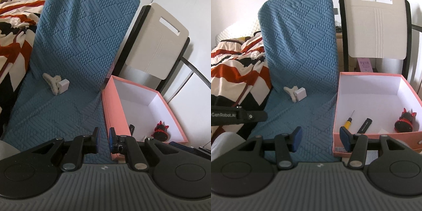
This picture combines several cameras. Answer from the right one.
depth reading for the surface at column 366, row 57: 47.2 cm.
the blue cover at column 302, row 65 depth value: 54.6 cm.
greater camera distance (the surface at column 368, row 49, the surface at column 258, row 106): The surface at column 258, row 106.
